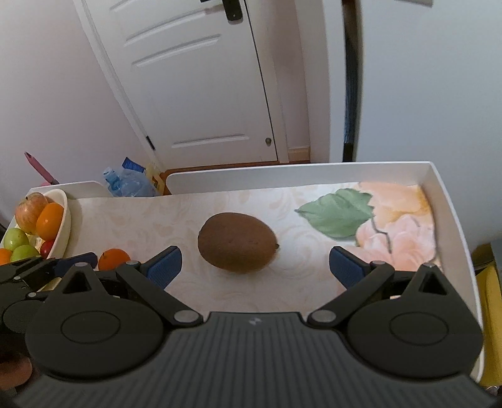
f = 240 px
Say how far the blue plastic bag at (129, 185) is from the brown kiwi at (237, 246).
87.6 cm

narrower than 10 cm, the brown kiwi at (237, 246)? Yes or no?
Yes

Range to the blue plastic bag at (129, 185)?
88.2 cm

